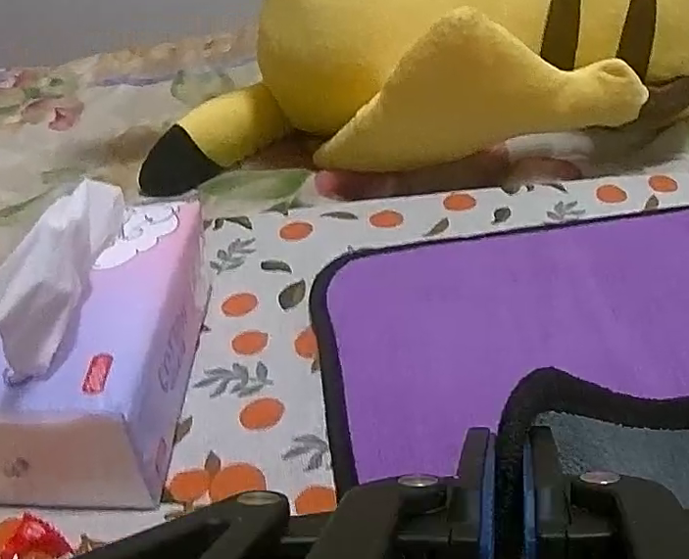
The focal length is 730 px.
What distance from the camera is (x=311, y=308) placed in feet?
1.259

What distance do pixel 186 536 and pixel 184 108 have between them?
662mm

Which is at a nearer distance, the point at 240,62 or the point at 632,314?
the point at 632,314

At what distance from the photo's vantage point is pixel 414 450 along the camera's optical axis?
0.970 ft

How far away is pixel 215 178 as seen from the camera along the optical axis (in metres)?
0.574

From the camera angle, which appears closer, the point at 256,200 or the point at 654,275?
the point at 654,275

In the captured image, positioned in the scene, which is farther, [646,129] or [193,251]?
[646,129]

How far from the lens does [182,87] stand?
2.448 feet

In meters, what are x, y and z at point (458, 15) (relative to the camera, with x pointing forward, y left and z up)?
(0.416, -0.063, 0.159)

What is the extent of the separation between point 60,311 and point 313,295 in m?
0.155

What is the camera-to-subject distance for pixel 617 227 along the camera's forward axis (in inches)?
16.47

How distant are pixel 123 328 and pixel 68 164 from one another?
39.3 centimetres

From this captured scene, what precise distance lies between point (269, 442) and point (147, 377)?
0.204 feet

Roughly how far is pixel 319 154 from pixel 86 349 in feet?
0.997

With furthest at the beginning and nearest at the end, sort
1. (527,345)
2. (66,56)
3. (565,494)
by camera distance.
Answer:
(66,56), (527,345), (565,494)

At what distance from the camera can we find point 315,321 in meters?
0.375

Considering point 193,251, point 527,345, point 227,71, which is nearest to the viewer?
point 527,345

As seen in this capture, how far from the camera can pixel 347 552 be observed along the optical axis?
82 mm

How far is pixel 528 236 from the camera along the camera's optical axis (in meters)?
0.422

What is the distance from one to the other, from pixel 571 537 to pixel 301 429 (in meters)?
0.230

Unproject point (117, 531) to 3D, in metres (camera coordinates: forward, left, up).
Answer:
(0.277, 0.097, -0.100)

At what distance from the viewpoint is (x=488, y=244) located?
418mm

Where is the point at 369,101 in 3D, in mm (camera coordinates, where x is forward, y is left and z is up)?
(512, -16, 127)
